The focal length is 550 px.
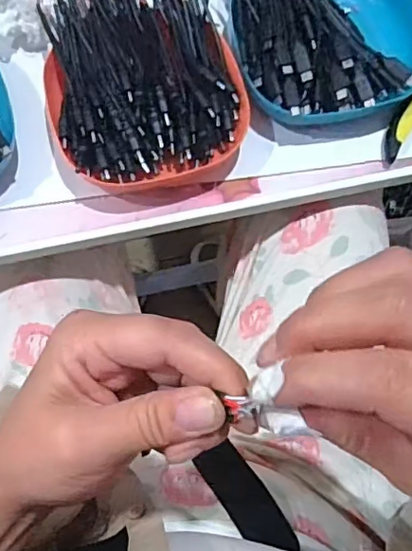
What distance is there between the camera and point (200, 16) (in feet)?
1.38

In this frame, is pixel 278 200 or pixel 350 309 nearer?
pixel 350 309

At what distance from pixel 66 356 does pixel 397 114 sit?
0.34 metres

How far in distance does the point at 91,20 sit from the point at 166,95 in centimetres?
8.3

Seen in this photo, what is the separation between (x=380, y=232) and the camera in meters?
0.46

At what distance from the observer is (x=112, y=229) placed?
40.3 centimetres

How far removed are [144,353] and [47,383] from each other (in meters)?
0.04

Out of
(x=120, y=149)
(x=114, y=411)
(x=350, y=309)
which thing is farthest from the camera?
(x=120, y=149)

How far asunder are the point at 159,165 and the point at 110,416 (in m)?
0.23

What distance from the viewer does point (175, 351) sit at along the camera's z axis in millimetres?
197

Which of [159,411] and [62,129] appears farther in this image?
[62,129]

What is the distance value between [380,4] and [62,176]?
271mm

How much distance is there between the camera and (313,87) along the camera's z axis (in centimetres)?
41.0

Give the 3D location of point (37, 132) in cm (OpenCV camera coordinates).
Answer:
(-13.1, -10.9, 41.9)

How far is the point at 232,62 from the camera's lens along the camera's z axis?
1.355 ft

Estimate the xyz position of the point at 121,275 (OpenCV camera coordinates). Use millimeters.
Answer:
(-75, 1, 477)

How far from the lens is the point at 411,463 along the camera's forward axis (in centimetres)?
19.0

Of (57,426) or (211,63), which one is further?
(211,63)

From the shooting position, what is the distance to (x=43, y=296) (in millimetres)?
420

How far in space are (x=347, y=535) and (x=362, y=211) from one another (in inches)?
9.50

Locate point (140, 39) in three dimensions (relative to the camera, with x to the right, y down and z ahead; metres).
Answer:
(-0.049, -0.167, 0.407)

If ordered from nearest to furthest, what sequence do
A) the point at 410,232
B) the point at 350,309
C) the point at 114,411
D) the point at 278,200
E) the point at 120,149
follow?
the point at 350,309 < the point at 114,411 < the point at 120,149 < the point at 278,200 < the point at 410,232

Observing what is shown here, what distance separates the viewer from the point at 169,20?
417mm
